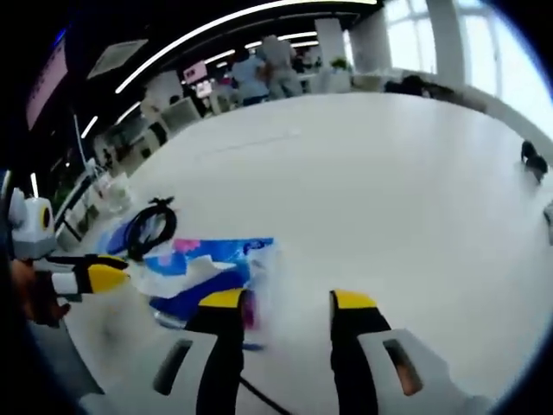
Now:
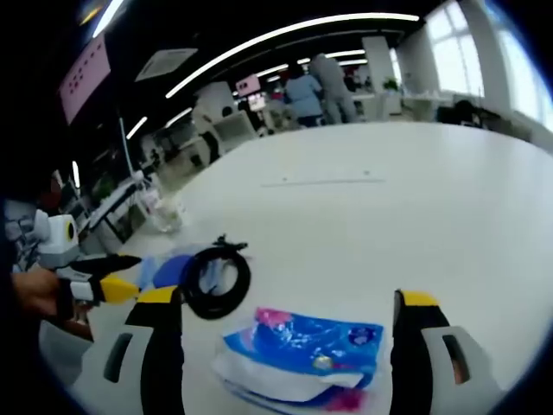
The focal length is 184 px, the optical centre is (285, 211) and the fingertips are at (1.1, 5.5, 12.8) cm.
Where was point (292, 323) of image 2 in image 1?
[200, 246]
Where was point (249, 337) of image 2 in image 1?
[166, 261]
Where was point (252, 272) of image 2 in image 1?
[178, 219]
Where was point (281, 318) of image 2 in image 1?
[193, 244]
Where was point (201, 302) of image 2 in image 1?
[139, 250]
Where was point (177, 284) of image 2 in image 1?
[122, 244]
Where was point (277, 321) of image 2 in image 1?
[190, 247]
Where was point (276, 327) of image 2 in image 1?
[189, 251]
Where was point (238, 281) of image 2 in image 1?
[165, 227]
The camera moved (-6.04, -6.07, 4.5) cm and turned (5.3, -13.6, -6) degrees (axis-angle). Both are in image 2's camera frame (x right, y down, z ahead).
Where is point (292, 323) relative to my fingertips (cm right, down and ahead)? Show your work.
Same point in image 1: (200, 246)
Lens distortion: too large to triangulate
Depth ≈ 15.8 cm
Right of the camera ≈ 0.7 cm
Down from the camera ≈ 11.2 cm
Offset = (right, down, depth) − fingertips = (0.7, 11.2, 15.8) − (1.1, 5.5, 12.8) = (-0.4, 5.7, 3.0) cm
Between the fingers? no
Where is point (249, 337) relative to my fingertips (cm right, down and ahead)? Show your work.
Same point in image 1: (166, 261)
Lens distortion: too large to triangulate
Depth ≈ 13.9 cm
Right of the camera ≈ -3.3 cm
Down from the camera ≈ 11.8 cm
Offset = (right, down, depth) − fingertips = (-3.3, 11.8, 13.9) − (1.1, 5.5, 12.8) = (-4.4, 6.3, 1.1) cm
Between the fingers? no
